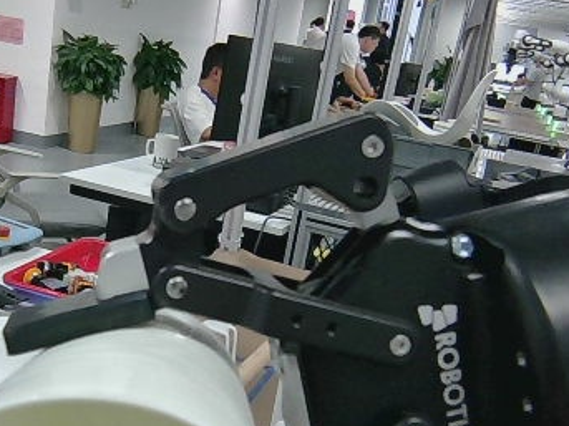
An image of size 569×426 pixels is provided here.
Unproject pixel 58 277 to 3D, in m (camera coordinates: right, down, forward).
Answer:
(-0.381, 0.109, 1.266)

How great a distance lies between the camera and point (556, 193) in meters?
0.212

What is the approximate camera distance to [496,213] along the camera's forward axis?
0.676 ft

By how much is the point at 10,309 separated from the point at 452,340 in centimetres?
108.2

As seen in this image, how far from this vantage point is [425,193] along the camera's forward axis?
0.208 metres

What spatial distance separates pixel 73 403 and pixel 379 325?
0.262 ft

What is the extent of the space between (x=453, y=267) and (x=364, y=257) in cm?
2.2

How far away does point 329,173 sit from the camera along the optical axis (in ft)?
0.646

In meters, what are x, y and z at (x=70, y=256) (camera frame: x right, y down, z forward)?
(-0.394, 0.079, 1.385)

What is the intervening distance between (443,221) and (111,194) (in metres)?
2.013

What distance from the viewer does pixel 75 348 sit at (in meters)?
0.172

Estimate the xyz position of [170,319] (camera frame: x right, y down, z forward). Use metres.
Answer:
(-0.030, 0.028, 0.198)

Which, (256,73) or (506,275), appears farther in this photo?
(256,73)

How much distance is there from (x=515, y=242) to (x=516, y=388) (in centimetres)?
3.6

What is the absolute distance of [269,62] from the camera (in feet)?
4.427

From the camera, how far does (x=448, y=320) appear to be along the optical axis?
20.1 cm

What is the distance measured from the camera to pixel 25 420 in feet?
0.510

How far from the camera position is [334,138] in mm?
196

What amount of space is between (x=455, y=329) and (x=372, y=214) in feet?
0.118

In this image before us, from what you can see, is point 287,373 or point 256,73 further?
point 256,73
